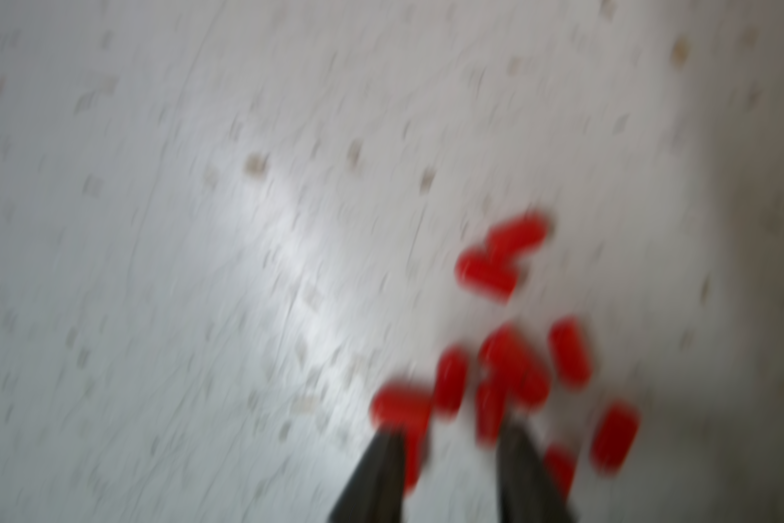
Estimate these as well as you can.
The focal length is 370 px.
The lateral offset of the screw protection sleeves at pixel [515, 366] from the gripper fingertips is 2.2 cm to the right.
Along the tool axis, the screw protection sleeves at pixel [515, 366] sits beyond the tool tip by 2.1 cm.
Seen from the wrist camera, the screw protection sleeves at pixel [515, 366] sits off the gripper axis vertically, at 0.7 cm up.
